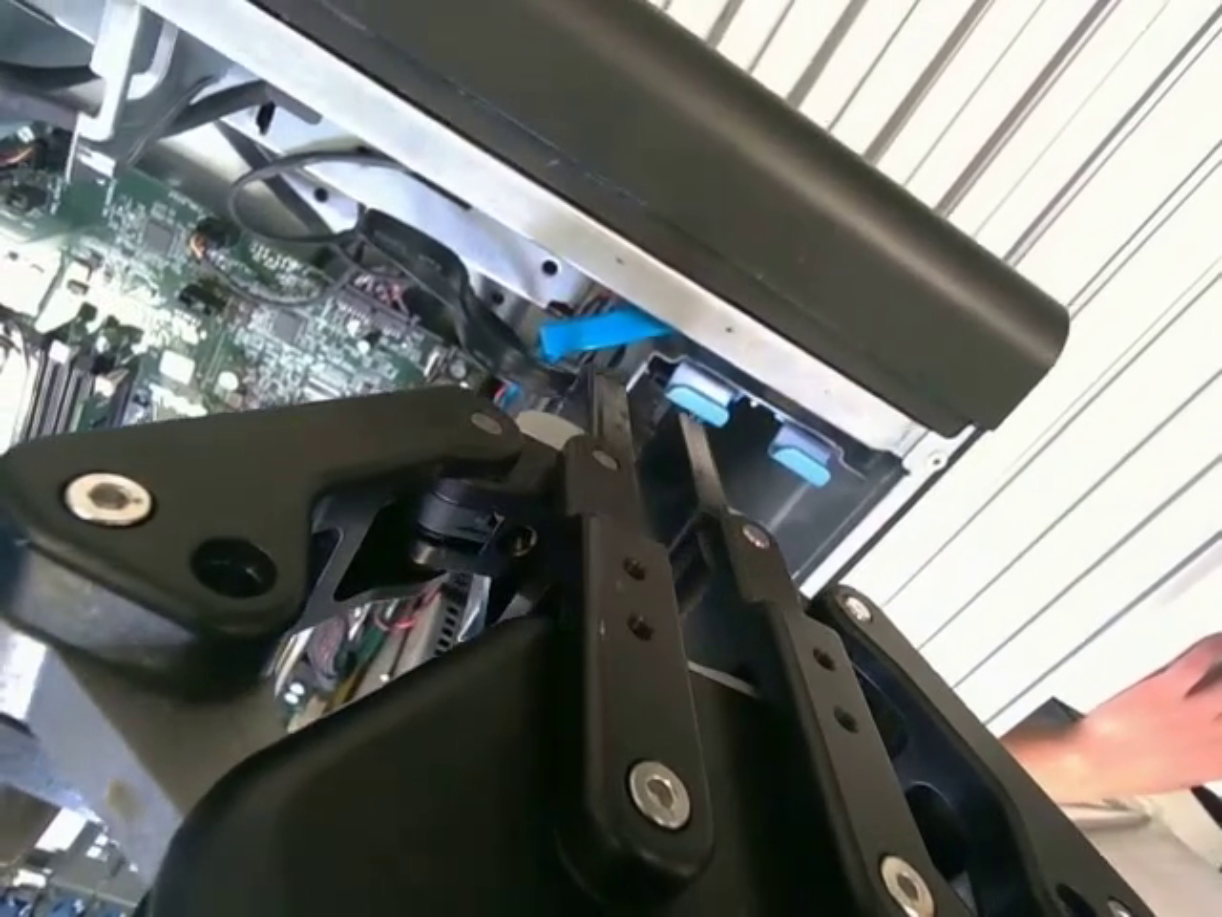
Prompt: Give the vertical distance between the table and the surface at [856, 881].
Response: 0.281 m

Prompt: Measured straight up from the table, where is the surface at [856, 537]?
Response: 0.158 m

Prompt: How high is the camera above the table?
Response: 0.319 m

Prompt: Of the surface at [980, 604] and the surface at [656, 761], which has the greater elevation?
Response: the surface at [656, 761]

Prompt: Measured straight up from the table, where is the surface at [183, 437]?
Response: 0.250 m

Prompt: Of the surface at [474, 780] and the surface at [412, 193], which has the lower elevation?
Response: the surface at [412, 193]

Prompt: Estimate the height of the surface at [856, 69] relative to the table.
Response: 0.000 m

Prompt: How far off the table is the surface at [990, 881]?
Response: 0.270 m

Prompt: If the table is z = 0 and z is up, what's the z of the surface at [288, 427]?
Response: 0.241 m

